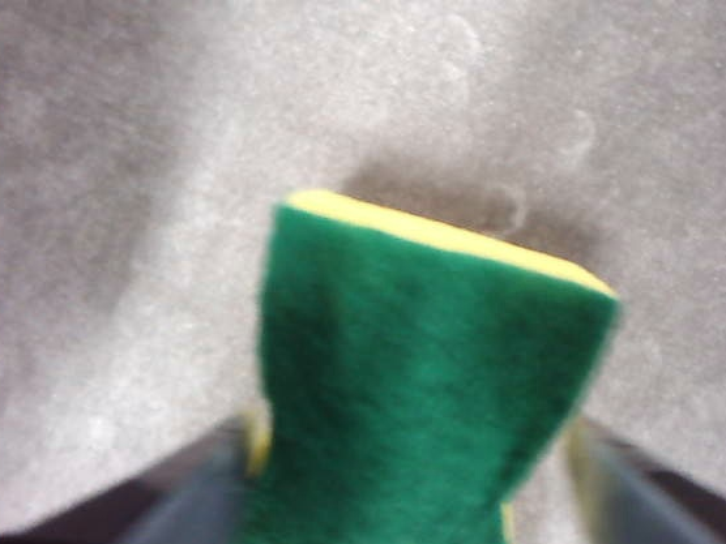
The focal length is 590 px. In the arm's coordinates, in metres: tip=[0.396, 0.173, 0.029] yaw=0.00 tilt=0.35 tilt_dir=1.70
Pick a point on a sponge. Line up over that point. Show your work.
Sponge: at (431, 348)
Spot straight below the gripper: (410, 425)
Error right in the image ≈ 0.005 m
Error up in the image ≈ 0.020 m
Image right, in the arm's axes = (cos(yaw), sin(yaw)) = (cos(0.00), sin(0.00)) = (1.000, 0.000)
Image up, in the arm's axes = (-sin(yaw), cos(yaw)) = (0.000, 1.000)
Move = error right × image right + error up × image up = 0.005 × (1.000, 0.000) + 0.020 × (0.000, 1.000) = (0.005, 0.020) m
Target = tip + move = (0.396, 0.173) + (0.005, 0.020) = (0.401, 0.193) m
Length of the move = √(0.005² + 0.020²) = 0.021 m
Lined up before the move (within 0.02 m)? 0.021 ≥ 0.02, so no
